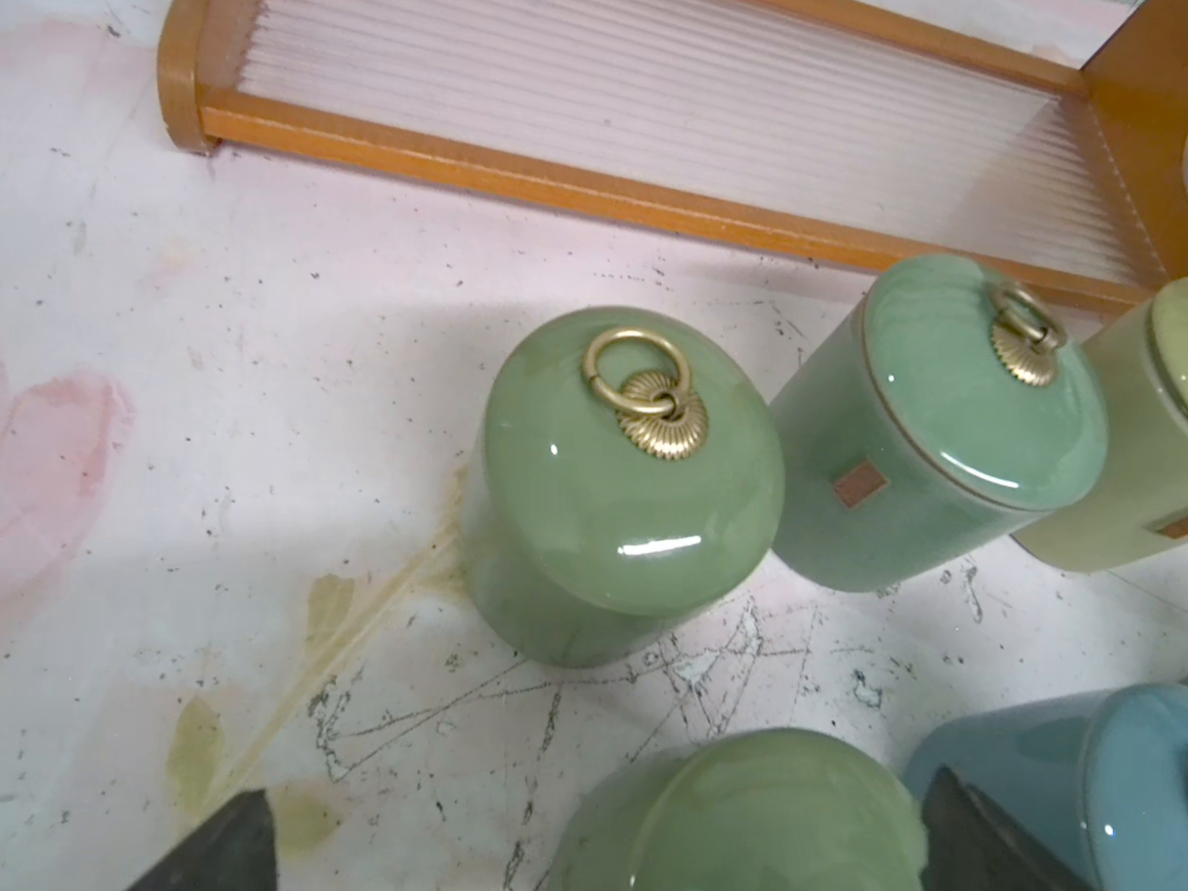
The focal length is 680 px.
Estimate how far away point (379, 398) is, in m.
0.229
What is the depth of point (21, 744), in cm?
16.5
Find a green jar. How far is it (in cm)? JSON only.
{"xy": [742, 854], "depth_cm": 12.1}
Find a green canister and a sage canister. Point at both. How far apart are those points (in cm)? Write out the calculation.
Green canister: pixel (629, 474), depth ≈ 14.6 cm
Sage canister: pixel (942, 416), depth ≈ 17.6 cm
Offset in the image plane ≈ 8.4 cm
Depth offset = 17.6 - 14.6 = 3.0 cm
Straight-line distance = √(offset in the image plane² + depth offset²) = √(8.4² + 3.0²) = 8.9 cm
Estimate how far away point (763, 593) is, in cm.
24.0
